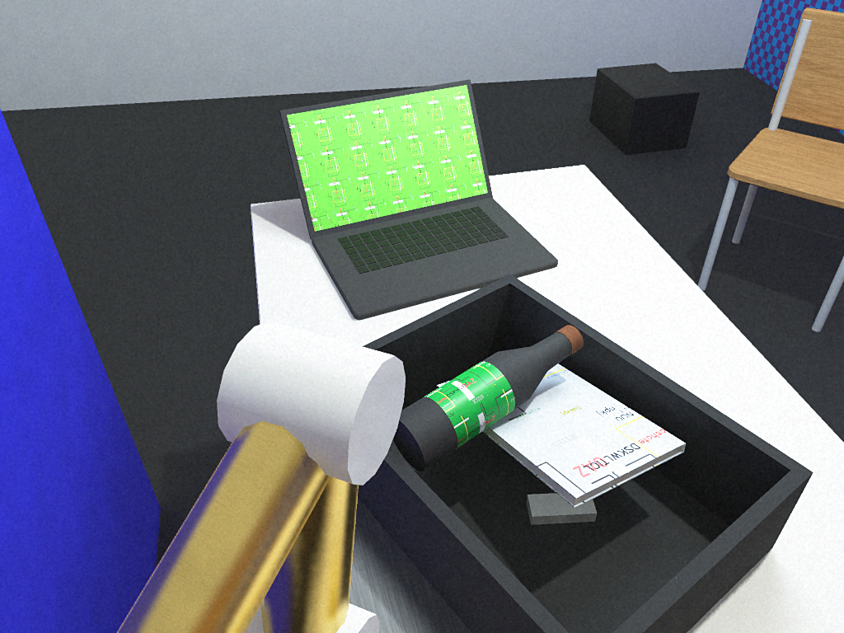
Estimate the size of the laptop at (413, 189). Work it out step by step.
Physical span ≈ 34.2 cm
Opposite edges: (305, 219), (487, 170)
Span in the image = √((487 − 305)² + (219 − 170)²) = 188 px
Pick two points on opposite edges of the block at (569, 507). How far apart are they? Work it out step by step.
Physical span ≈ 7.0 cm
Opposite edges: (528, 509), (594, 506)
Span in the image = √((594 − 528)² + (509 − 506)²) = 66 px
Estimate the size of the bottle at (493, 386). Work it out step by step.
Physical span ≈ 23.5 cm
Opposite edges: (399, 449), (577, 330)
Span in the image = √((577 − 399)² + (449 − 330)²) = 214 px
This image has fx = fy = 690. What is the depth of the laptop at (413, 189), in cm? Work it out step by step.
Distance = focal length × physical span ÷ span in the image = 690 × 34.2 ÷ 188 = 125.5 cm
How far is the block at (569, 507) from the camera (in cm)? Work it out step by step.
Distance = focal length × physical span ÷ span in the image = 690 × 7.0 ÷ 66 = 73.2 cm
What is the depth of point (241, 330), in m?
2.269
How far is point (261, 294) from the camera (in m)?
1.049
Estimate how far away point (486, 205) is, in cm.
123.2
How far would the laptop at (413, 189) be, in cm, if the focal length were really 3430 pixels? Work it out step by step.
Distance = focal length × physical span ÷ span in the image = 3430 × 34.2 ÷ 188 = 624.0 cm
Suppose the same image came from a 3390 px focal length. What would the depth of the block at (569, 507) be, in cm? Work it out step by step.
Distance = focal length × physical span ÷ span in the image = 3390 × 7.0 ÷ 66 = 359.5 cm
